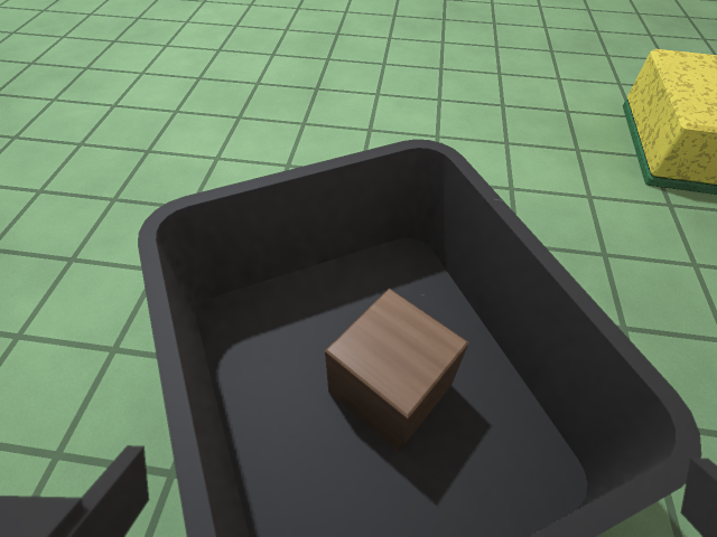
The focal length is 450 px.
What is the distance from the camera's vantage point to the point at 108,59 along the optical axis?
34.4 centimetres

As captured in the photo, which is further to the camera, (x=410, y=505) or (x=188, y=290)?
(x=188, y=290)

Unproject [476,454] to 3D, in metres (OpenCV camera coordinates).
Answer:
(0.043, 0.067, 0.164)

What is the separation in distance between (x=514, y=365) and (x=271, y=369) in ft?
0.323

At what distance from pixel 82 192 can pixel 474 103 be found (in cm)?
25.2

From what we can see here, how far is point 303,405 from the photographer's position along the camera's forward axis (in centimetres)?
17.4

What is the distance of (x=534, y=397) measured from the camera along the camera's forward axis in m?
0.178

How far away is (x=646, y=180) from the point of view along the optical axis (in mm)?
261

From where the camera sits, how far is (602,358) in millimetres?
136

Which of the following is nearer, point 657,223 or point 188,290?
point 188,290

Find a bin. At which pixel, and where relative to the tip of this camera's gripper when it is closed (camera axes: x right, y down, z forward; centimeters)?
(462, 262), offset (3.5, -4.4, 11.1)

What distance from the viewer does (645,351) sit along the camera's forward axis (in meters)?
0.194

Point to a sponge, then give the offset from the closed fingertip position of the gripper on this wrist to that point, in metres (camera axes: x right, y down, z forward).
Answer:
[676, 120], offset (0.157, -0.119, 0.151)

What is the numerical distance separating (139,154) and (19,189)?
0.214 ft

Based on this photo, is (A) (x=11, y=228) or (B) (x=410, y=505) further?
(A) (x=11, y=228)

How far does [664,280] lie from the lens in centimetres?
21.9

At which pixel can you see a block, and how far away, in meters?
(393, 367), 0.147 meters

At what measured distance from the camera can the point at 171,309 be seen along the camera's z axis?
14.0 centimetres

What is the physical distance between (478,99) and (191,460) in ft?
0.963

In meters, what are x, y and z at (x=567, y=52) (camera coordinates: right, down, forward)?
(0.167, -0.173, 0.363)
